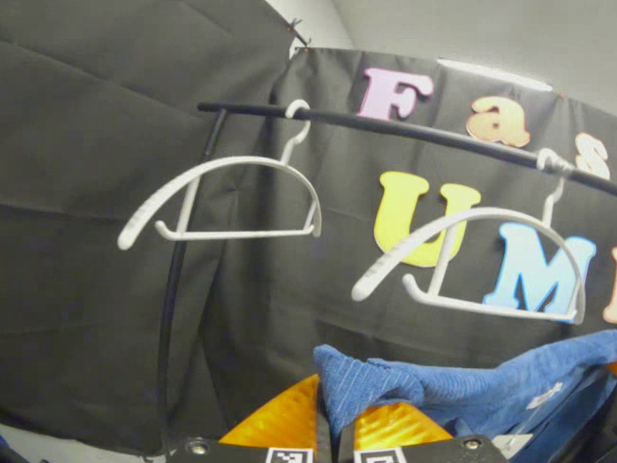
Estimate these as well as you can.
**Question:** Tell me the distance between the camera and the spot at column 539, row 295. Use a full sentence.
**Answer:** The depth at the spot at column 539, row 295 is 73.5 centimeters.

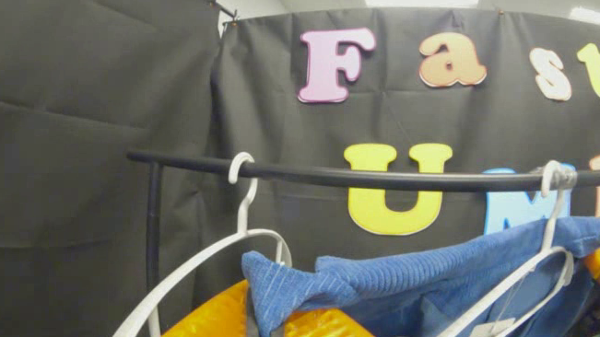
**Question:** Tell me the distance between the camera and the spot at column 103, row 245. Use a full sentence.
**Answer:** The depth at the spot at column 103, row 245 is 65.0 centimeters.

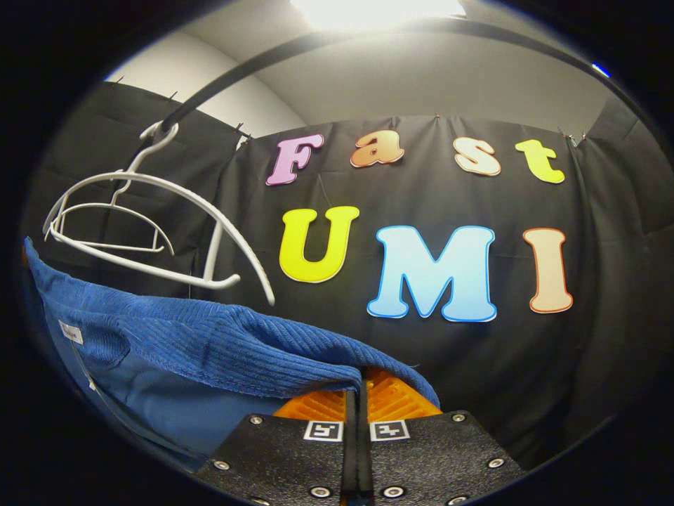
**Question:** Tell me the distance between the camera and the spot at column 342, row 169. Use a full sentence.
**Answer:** The depth at the spot at column 342, row 169 is 94.9 centimeters.

